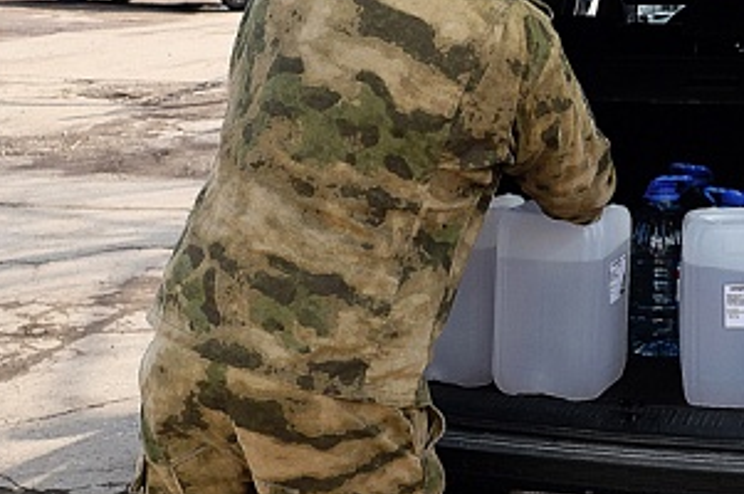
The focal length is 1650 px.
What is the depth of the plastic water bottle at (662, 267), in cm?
357.6
